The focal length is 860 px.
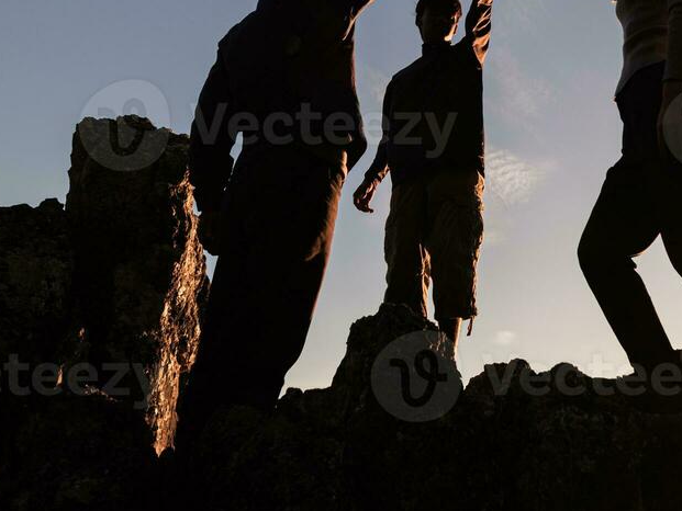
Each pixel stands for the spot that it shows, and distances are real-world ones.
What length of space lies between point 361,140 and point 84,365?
5.97 ft

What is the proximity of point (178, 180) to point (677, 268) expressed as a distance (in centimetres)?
426

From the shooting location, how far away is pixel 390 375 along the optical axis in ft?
13.8

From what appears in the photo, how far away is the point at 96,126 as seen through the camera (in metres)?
7.49

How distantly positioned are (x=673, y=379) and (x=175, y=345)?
12.9 feet

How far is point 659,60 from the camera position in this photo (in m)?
4.31

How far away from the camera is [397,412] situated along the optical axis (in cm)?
407

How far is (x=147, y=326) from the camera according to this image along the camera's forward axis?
22.3 feet

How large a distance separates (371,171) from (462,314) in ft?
5.47

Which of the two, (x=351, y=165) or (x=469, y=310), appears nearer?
(x=351, y=165)

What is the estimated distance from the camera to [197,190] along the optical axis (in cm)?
522

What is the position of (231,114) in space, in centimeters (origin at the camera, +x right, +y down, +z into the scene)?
(-62, -83, 512)

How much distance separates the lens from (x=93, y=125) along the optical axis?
750 cm

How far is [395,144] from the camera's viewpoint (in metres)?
7.48

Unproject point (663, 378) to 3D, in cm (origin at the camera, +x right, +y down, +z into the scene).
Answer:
(171, 66, 443)

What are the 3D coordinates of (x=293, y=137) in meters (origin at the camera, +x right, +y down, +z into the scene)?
(-0.25, -0.66, 4.81)

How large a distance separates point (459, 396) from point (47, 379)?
1.96 meters

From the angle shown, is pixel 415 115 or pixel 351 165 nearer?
pixel 351 165

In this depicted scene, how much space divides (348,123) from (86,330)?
2933 mm

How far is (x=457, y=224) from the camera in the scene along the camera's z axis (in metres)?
6.99
